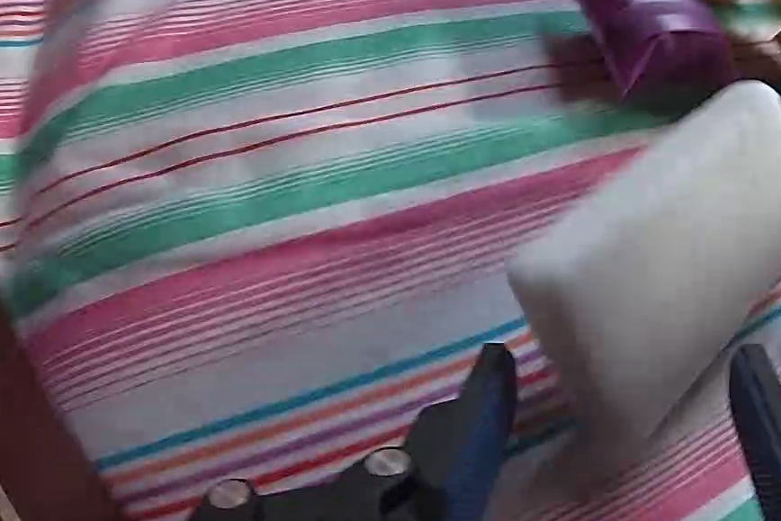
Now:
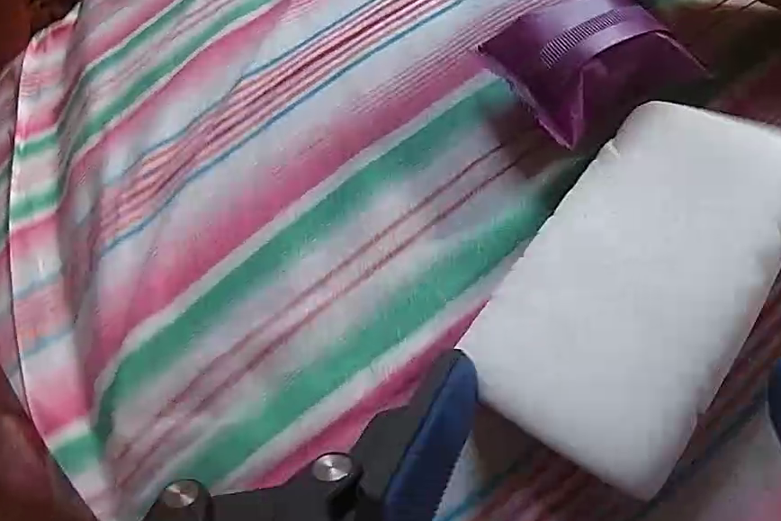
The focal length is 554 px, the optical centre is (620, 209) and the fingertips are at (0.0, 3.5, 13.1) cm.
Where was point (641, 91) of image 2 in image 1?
[687, 78]
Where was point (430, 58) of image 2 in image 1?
out of view
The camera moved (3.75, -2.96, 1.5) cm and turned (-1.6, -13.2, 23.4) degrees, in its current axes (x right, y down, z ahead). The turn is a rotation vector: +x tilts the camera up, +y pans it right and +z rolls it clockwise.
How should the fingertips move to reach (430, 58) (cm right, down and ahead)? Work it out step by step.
Same point in image 1: out of view, so can't triangulate
Depth by eye ≈ 19.3 cm
Right of the camera ≈ -7.1 cm
Down from the camera ≈ -5.7 cm
From the fingertips = (right, down, depth) − fingertips = (-7.1, -5.7, 19.3) − (0.0, 3.5, 13.1) = (-7.1, -9.2, 6.2) cm
Would the fingertips close on that exact spot? no
